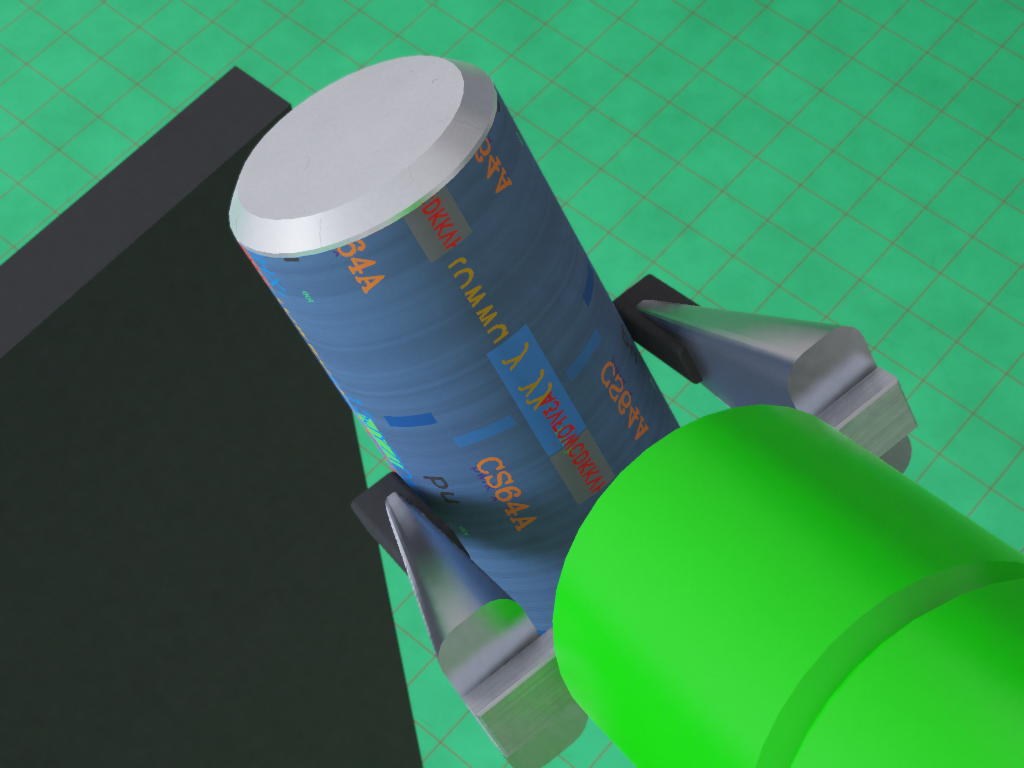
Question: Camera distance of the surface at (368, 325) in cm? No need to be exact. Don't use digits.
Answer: thirty-three centimetres

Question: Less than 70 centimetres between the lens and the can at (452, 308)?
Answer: yep

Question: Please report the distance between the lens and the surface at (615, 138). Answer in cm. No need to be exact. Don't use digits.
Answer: one hundred fifty-eight centimetres

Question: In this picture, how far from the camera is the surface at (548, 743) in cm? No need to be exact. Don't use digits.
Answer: thirty-two centimetres

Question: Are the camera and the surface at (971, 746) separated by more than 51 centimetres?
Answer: nope

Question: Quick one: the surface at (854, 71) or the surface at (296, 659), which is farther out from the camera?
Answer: the surface at (854, 71)

